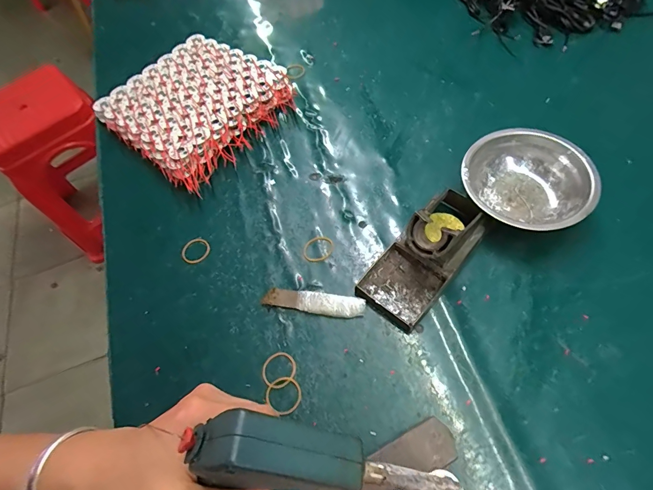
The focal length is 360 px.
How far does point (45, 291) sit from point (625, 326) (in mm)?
1355

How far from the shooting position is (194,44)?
580 mm

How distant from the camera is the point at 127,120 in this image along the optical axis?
494 millimetres

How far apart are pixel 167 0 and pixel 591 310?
81.1 centimetres

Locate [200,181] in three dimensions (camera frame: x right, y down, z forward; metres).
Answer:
(-0.159, -0.080, 0.451)

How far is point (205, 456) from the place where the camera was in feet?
0.591

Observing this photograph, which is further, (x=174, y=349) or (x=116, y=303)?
(x=116, y=303)

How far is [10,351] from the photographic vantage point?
101.6 cm

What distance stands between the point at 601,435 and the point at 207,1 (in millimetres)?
835

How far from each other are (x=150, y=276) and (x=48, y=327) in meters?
0.833

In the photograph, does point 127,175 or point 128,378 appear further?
point 127,175

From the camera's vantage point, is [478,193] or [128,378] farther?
[478,193]

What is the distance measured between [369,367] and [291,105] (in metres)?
0.368

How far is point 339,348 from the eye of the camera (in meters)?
0.343

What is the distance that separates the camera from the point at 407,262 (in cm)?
37.6

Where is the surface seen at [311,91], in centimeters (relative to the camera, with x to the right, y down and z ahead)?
(-2.2, -22.4, 52.1)

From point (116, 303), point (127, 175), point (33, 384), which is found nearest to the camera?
point (116, 303)

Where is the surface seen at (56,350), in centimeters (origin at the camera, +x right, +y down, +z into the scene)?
(-75.7, 29.6, 100.1)

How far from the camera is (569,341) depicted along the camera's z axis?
32.4 cm

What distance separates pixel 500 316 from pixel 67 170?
1.381m

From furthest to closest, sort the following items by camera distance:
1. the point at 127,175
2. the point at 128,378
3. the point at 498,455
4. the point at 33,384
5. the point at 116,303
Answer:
the point at 33,384 > the point at 127,175 > the point at 116,303 > the point at 128,378 > the point at 498,455

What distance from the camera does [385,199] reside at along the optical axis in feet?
1.373

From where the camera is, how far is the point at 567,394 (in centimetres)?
30.6
